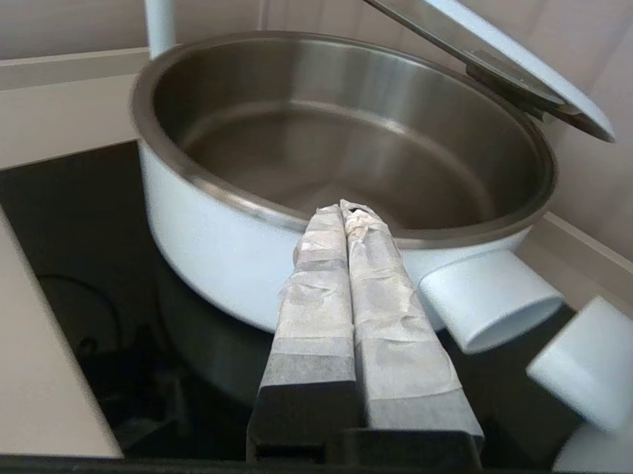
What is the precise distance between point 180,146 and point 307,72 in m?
0.168

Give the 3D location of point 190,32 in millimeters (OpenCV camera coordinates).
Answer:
(-196, -317, 651)

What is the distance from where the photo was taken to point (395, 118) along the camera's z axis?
0.483m

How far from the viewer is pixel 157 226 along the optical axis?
0.309 m

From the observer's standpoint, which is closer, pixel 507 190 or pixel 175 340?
pixel 175 340

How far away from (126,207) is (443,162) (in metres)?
0.317

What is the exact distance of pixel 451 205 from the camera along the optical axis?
1.341 feet

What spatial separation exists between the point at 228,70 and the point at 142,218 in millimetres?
178

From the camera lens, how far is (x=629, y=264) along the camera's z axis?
1.303ft

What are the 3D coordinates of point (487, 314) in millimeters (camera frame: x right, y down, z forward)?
(89, 40, 221)

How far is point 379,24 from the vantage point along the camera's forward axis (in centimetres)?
55.8

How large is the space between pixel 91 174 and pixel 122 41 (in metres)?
0.305

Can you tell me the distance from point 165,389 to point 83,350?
61mm

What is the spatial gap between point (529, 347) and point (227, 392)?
22.4cm

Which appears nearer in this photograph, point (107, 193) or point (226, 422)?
point (226, 422)

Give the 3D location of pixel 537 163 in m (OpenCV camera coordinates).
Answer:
(0.169, -0.056, 0.325)

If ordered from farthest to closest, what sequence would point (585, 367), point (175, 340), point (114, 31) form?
point (114, 31), point (175, 340), point (585, 367)

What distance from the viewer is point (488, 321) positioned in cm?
21.9

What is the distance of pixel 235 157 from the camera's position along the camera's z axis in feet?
1.409

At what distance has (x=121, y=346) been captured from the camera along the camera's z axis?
0.272 metres

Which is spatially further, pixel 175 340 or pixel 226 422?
pixel 175 340

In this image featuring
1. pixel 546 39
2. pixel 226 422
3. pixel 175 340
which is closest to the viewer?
pixel 226 422

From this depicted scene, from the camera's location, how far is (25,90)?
496 millimetres
